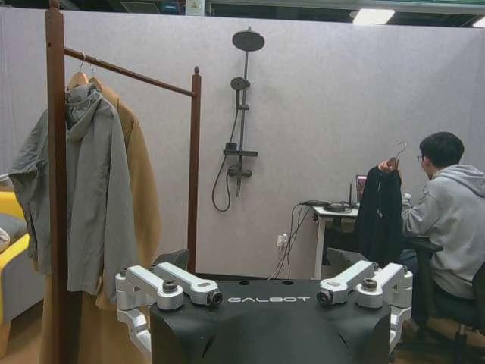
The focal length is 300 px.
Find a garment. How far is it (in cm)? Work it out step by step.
Position in the image: (379, 216)
Opposite edges: (358, 213), (401, 211)
Apparent size = √((401 − 358)² + (213 − 211)²) = 43 px
Real size ≈ 24.1 cm
Distance = focal length × real size ÷ apparent size = 300 × 24.1 ÷ 43 = 168.1 cm
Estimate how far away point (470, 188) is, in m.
1.431
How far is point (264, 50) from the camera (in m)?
2.415
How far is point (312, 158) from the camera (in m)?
2.487
